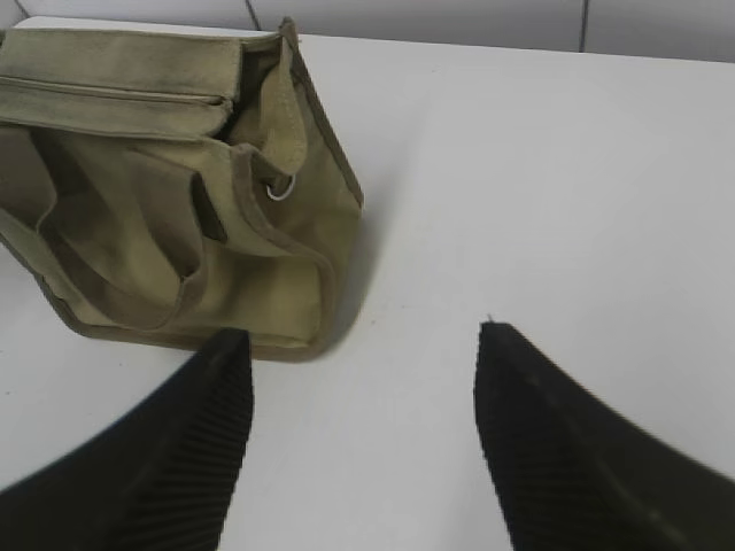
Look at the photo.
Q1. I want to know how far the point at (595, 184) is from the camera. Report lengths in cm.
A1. That's 42.5 cm.

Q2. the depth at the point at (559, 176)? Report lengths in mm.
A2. Estimated at 437 mm.

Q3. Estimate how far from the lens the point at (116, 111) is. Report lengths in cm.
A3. About 29.5 cm from the camera.

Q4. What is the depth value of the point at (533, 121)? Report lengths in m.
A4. That's 0.475 m.

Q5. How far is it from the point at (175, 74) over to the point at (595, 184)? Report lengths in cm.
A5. Close to 30.2 cm.

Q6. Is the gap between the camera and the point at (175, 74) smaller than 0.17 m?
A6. no

